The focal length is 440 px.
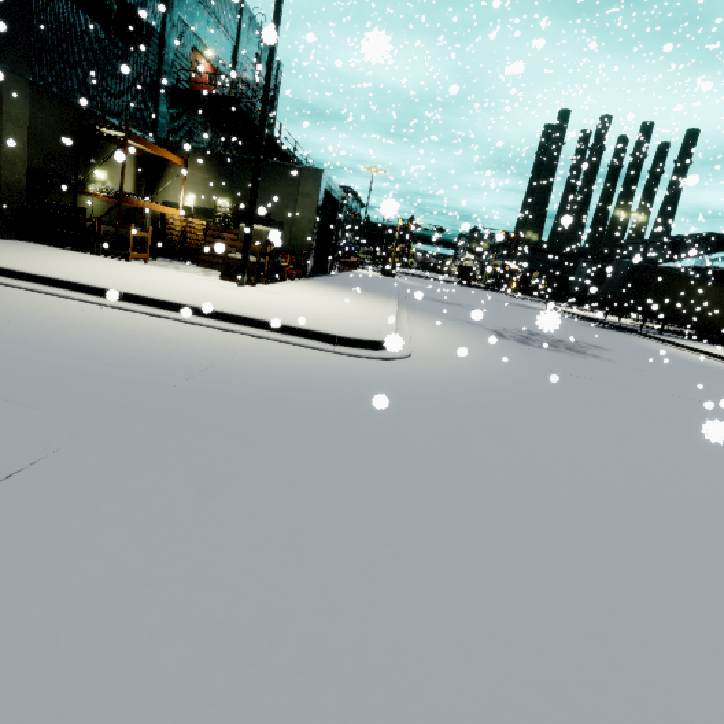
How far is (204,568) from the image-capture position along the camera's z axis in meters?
2.34

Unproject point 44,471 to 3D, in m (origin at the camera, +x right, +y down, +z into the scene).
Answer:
(-2.11, 0.72, 2.86)

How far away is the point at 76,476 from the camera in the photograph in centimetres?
287

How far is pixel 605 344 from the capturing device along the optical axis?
739 inches

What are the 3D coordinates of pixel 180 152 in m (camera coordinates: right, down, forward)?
(-8.49, -9.77, 19.71)

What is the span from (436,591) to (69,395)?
11.8 feet

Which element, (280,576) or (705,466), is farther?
(705,466)

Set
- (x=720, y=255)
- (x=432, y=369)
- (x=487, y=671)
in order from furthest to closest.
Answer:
(x=720, y=255) → (x=432, y=369) → (x=487, y=671)

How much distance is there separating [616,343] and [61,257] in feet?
71.0

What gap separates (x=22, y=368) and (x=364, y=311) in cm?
870

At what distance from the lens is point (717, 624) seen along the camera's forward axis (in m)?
2.80

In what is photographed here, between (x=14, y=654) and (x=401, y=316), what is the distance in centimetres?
1333

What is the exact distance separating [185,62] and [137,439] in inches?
957

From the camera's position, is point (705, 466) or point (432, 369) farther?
point (432, 369)

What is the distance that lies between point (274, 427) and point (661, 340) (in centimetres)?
2830

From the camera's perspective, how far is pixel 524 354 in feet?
39.1

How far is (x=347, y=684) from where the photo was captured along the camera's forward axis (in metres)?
1.89

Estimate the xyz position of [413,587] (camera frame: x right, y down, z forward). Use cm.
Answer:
(28, 126, 253)

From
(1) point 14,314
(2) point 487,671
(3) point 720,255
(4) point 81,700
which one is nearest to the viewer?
(4) point 81,700

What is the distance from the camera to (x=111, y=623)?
1922 mm

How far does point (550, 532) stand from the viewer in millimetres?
3429

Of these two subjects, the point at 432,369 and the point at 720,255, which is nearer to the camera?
the point at 432,369

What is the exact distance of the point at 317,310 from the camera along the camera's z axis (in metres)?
10.7
